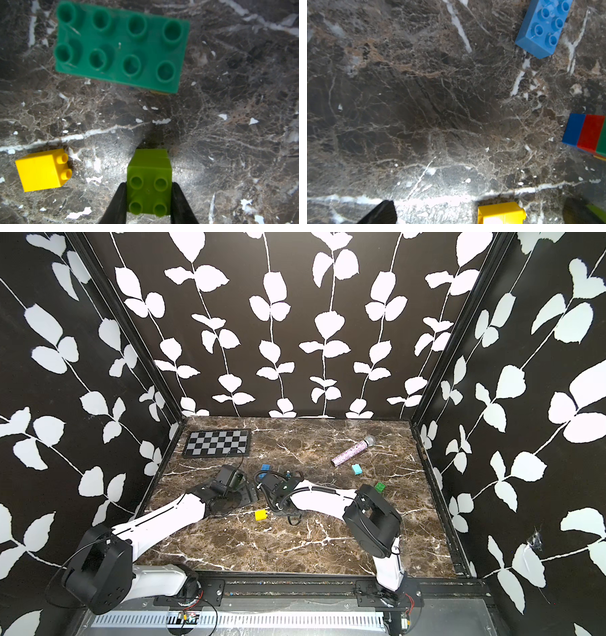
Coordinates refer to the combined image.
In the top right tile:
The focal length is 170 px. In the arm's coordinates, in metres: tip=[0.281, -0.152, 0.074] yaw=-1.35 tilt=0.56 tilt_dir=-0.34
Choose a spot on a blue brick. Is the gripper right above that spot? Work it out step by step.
Blue brick: at (545, 14)
Where the gripper would land: (454, 169)
Error right in the picture ≈ 0.076 m
Error up in the picture ≈ 0.128 m
Picture right, in the arm's axes = (cos(yaw), sin(yaw)) = (cos(-1.35), sin(-1.35)) = (0.219, -0.976)
Picture up, in the arm's axes = (-sin(yaw), cos(yaw)) = (0.976, 0.219)
Move = error right × picture right + error up × picture up = 0.076 × (0.219, -0.976) + 0.128 × (0.976, 0.219) = (0.142, -0.046) m
New position = tip + move = (0.281, -0.152) + (0.142, -0.046) = (0.423, -0.198) m
Length of the move = √(0.142² + (-0.046)²) = 0.149 m
Lined up (within 0.02 m)? 0.149 ≥ 0.02, so no
